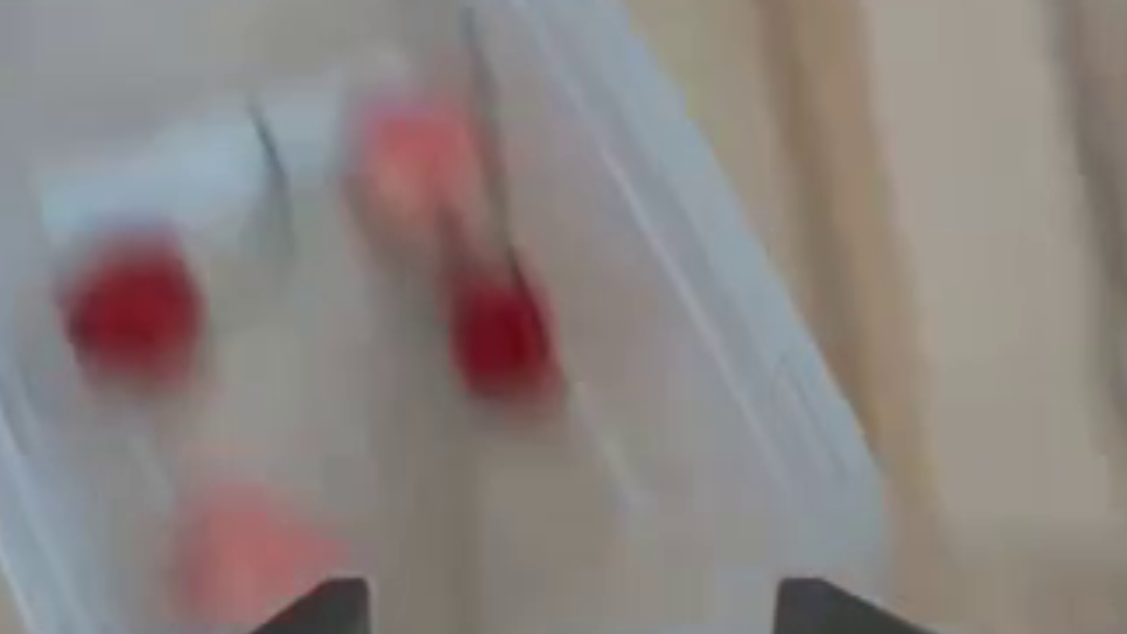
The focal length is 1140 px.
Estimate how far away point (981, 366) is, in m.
0.238
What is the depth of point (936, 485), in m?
0.230
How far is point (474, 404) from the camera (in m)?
0.224
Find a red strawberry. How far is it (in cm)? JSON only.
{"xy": [134, 302], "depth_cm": 22.1}
